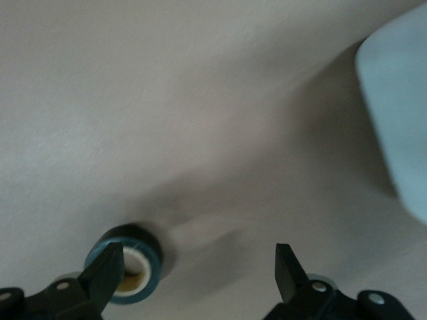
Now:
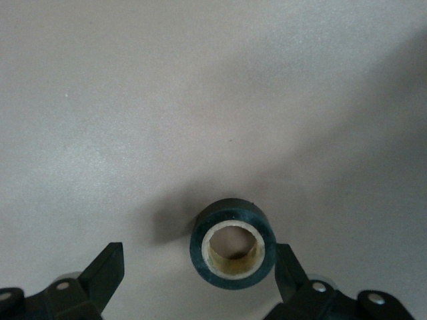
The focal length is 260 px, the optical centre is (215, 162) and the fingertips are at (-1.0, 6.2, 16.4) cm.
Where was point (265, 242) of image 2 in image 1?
[152, 270]
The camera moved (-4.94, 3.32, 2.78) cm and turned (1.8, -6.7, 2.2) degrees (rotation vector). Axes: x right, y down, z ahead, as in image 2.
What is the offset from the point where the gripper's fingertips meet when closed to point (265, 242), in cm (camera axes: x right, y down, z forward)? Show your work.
In image 1: (152, 270)
Lens distortion: small
With the camera's turn undone = (152, 270) rotated by (-1.8, 6.7, -2.2) degrees = (187, 279)
Shift in x = 187 − 265 = -78 px
Pixels from centre = 187 − 215 = -28 px
Depth = (focal length × move right − pixels from centre × move ahead) / shift = (260 × (-4.94) − (-28) × 2.78) / (-78) = (-1284.4 − (-77.84)) / (-78) = -1206.56 / (-78) = 15.5 cm
Right of the camera = (x − centre x) × depth / focal length = (265 − 215) × 15.5 / 260 = 3.0 cm
Down from the camera = (y − centre y) × depth / focal length = (242 − 162) × 15.5 / 260 = 4.8 cm
Offset = (right, down, depth) − fingertips = (3.0, 4.8, 15.5) − (-1.0, 6.2, 16.4) = (4.0, -1.4, -0.9) cm
If I closed now, would that point be between the fingertips? maybe
